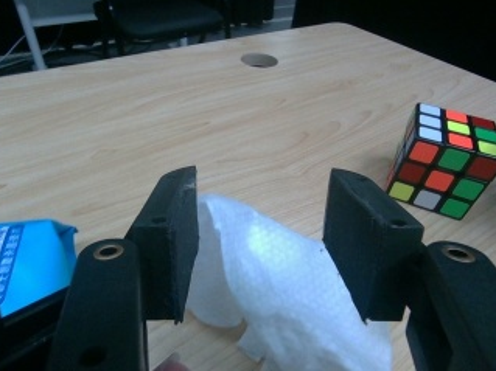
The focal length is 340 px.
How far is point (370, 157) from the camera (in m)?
0.30
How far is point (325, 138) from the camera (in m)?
0.32
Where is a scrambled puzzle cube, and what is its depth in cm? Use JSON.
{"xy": [450, 160], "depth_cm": 22.2}
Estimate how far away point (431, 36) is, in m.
0.94
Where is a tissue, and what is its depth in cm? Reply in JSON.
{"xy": [300, 328], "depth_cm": 12.1}
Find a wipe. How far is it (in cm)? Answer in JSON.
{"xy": [2, 263], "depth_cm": 12.7}
